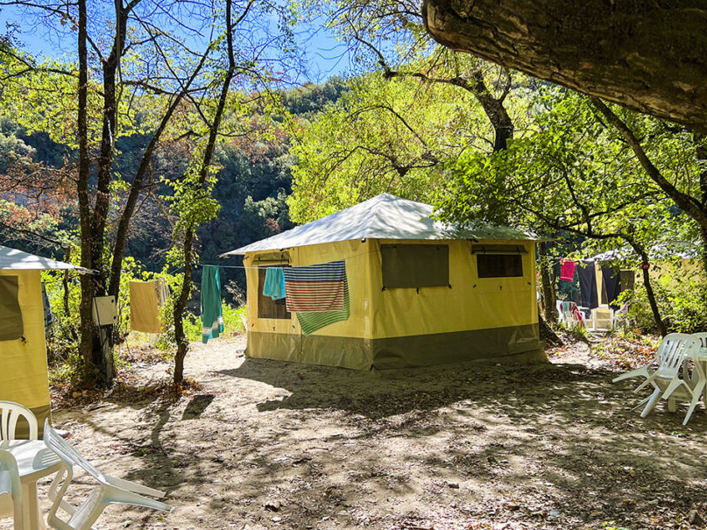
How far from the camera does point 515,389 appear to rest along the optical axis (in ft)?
20.6

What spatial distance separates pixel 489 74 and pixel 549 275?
4832mm

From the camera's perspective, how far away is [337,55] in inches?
223

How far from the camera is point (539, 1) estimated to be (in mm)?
1383

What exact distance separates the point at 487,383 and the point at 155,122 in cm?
724

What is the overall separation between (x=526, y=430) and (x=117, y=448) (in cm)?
354

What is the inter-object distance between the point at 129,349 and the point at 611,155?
8.95m

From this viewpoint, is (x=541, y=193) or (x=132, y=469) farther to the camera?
(x=541, y=193)

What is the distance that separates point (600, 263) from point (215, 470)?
1044 cm

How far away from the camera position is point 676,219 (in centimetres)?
755

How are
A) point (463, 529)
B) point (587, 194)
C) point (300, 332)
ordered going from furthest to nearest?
point (300, 332) → point (587, 194) → point (463, 529)

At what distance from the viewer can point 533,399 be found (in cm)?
576

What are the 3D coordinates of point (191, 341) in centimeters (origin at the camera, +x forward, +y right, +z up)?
(1261, -379, -179)

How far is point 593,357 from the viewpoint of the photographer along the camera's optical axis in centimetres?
840

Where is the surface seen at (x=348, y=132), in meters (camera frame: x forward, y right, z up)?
(11.87, -0.11, 2.92)

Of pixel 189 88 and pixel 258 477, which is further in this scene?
pixel 189 88

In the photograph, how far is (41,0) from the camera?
25.1 feet

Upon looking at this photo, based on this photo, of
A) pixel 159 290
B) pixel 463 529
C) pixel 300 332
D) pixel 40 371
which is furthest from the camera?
pixel 159 290

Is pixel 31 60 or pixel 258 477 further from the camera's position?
pixel 31 60

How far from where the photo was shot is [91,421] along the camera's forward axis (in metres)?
5.66

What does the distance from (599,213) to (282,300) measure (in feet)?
16.4

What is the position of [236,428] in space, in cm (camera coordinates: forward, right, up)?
(515, -112, -158)

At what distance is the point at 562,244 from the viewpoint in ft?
31.0
